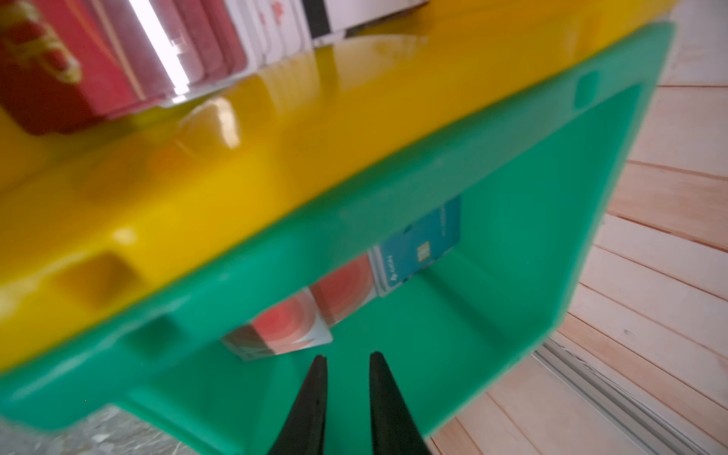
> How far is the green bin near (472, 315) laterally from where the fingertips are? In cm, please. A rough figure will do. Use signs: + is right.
7
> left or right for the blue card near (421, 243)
right
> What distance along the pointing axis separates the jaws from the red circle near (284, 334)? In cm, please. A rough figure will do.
3
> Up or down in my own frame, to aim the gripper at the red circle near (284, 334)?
down
